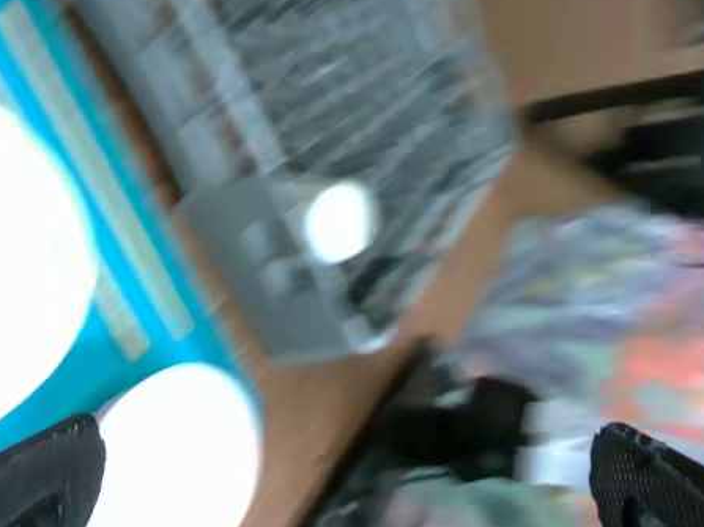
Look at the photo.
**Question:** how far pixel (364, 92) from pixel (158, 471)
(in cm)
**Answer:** Around 45.1 centimetres

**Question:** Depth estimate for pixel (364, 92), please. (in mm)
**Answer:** Around 598 millimetres

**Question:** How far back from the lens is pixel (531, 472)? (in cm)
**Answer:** Around 42.7 centimetres

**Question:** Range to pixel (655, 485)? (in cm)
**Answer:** Around 7.7 centimetres

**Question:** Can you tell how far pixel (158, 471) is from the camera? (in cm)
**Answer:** Around 33.9 centimetres

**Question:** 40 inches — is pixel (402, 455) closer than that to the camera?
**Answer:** Yes

